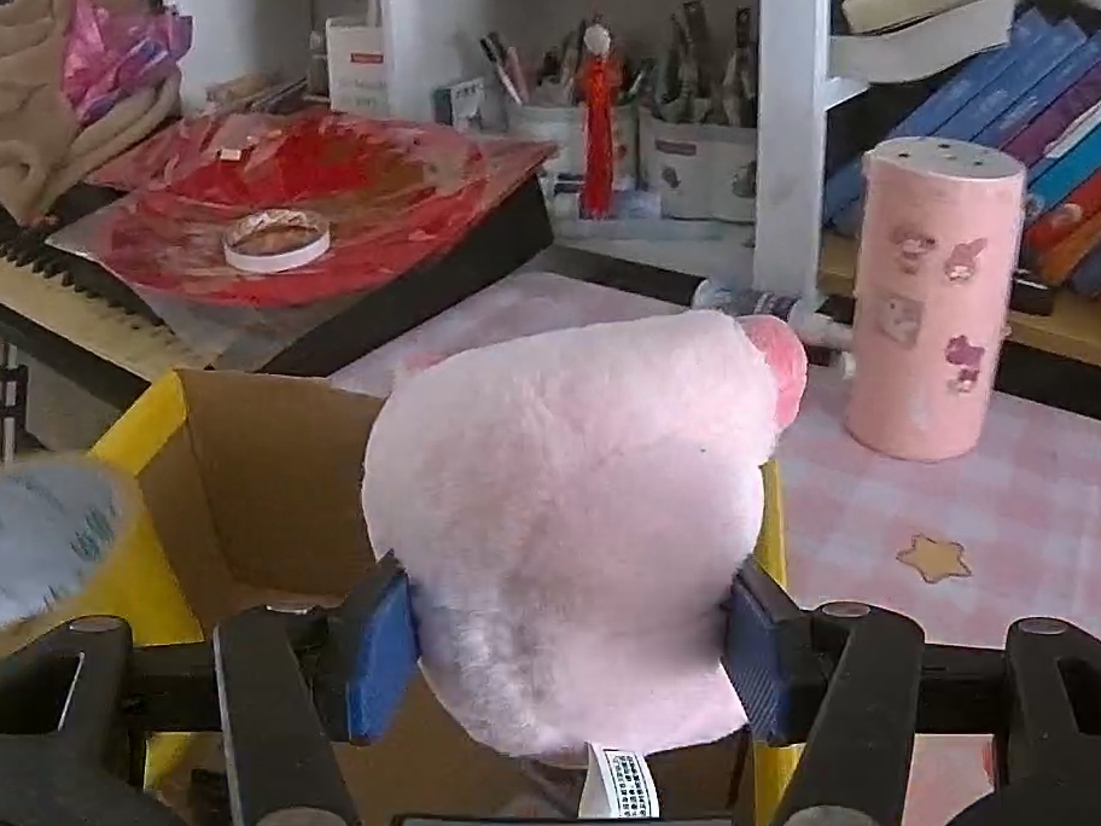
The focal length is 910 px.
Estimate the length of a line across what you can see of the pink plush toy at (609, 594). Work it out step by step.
Physical size ≈ 6.3 cm
Edges: (566, 329), (635, 753)
Apparent size = sqrt((635 - 566)^2 + (753 - 329)^2) = 430 px
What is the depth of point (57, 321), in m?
0.649
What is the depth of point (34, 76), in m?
0.932
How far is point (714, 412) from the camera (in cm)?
12.1
